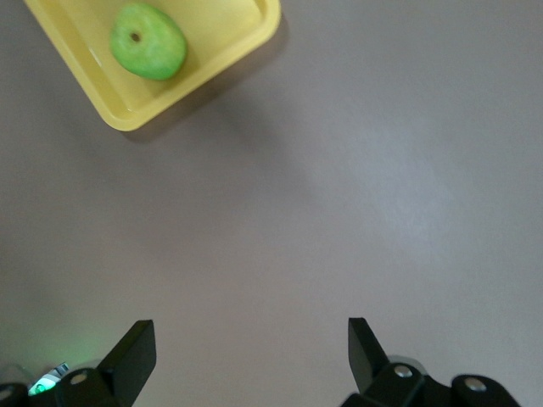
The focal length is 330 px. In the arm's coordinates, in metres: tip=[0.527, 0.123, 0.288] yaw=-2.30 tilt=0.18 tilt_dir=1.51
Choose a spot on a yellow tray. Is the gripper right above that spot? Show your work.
Yellow tray: pixel (223, 30)
Going straight down, the gripper lands at: (293, 200)
Gap right in the picture ≈ -0.085 m
Gap up in the picture ≈ 0.215 m
Picture right, in the arm's axes = (cos(yaw), sin(yaw)) = (cos(-2.30), sin(-2.30)) = (-0.666, -0.746)
Picture up, in the arm's axes = (-sin(yaw), cos(yaw)) = (0.746, -0.666)
Move = gap right × picture right + gap up × picture up = -0.085 × (-0.666, -0.746) + 0.215 × (0.746, -0.666) = (0.217, -0.080) m
New position = tip + move = (0.527, 0.123) + (0.217, -0.080) = (0.744, 0.043) m
Length of the move = √(0.217² + (-0.080)²) = 0.231 m
Lined up (within 0.02 m)? 0.231 ≥ 0.02, so no
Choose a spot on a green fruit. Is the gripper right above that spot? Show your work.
Green fruit: pixel (148, 42)
Going straight down, the gripper lands at: (293, 200)
Gap right in the picture ≈ -0.149 m
Gap up in the picture ≈ 0.188 m
Picture right, in the arm's axes = (cos(yaw), sin(yaw)) = (cos(-2.30), sin(-2.30)) = (-0.666, -0.746)
Picture up, in the arm's axes = (-sin(yaw), cos(yaw)) = (0.746, -0.666)
Move = gap right × picture right + gap up × picture up = -0.149 × (-0.666, -0.746) + 0.188 × (0.746, -0.666) = (0.239, -0.014) m
New position = tip + move = (0.527, 0.123) + (0.239, -0.014) = (0.766, 0.109) m
Length of the move = √(0.239² + (-0.014)²) = 0.239 m
Lined up (within 0.02 m)? 0.239 ≥ 0.02, so no
